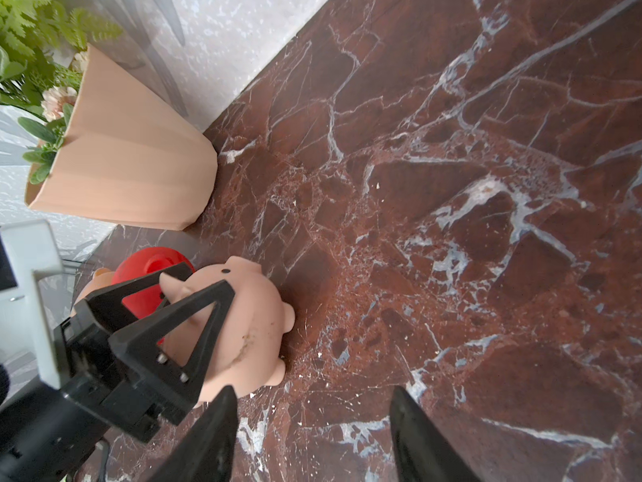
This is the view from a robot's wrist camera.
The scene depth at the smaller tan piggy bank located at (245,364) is 21.8 cm.
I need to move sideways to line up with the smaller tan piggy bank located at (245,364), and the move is 5.3 cm left.
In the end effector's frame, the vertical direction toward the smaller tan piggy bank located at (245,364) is down.
